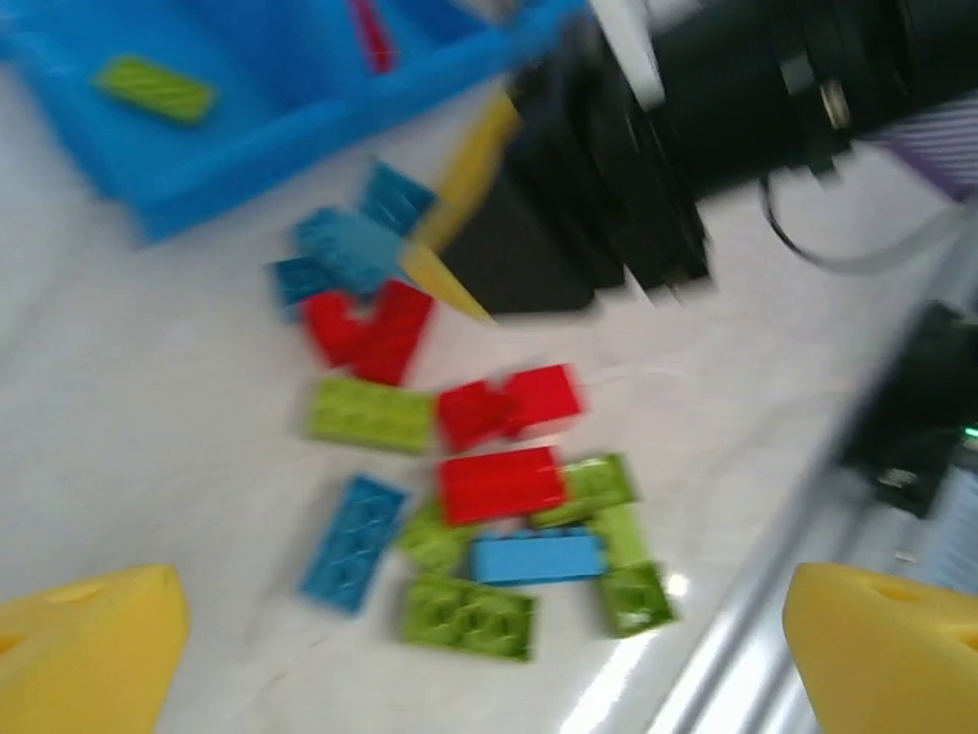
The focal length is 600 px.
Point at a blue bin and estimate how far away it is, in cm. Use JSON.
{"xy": [286, 68], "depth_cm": 38.5}
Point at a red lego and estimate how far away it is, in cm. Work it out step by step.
Pixel: (514, 482)
Opposite edges: (441, 494), (562, 474)
Span in pixels = √((562 − 441)² + (494 − 474)²) = 123 px
Actual span ≈ 6.5 cm
Distance from the camera = focal length × actual span ÷ span in pixels = 600 × 6.5 ÷ 123 = 31.7 cm
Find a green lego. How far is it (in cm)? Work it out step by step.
Pixel: (460, 615)
Opposite edges: (407, 606), (532, 627)
Span in pixels = √((532 − 407)² + (627 − 606)²) = 127 px
Actual span ≈ 6.2 cm
Distance from the camera = focal length × actual span ÷ span in pixels = 600 × 6.2 ÷ 127 = 29.3 cm
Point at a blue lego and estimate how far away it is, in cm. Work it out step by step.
Pixel: (364, 523)
Opposite edges: (328, 602), (384, 485)
Span in pixels = √((384 − 328)² + (602 − 485)²) = 130 px
Actual span ≈ 6.0 cm
Distance from the camera = focal length × actual span ÷ span in pixels = 600 × 6.0 ÷ 130 = 27.7 cm
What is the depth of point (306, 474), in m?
0.319
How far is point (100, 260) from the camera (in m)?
0.344
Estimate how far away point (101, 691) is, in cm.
7.4
